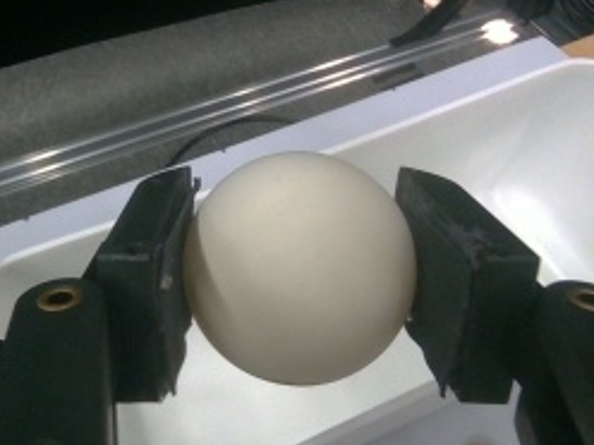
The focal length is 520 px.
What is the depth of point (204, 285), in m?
0.084
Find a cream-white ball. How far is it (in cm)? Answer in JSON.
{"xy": [298, 261], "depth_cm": 7.9}
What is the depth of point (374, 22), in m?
1.345
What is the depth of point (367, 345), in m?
0.081
